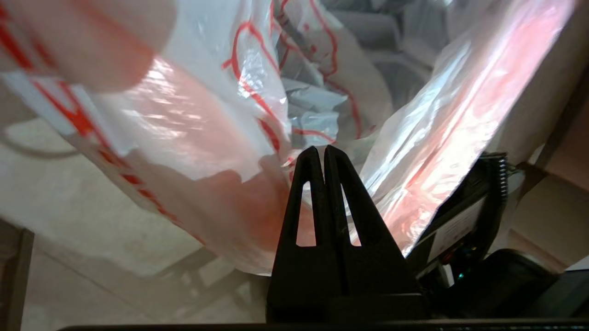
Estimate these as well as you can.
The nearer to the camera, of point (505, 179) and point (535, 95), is point (505, 179).
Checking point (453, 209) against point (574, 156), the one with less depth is point (453, 209).
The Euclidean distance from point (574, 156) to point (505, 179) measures 96cm.
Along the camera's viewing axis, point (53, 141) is 35cm out.
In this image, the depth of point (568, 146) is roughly 102cm.
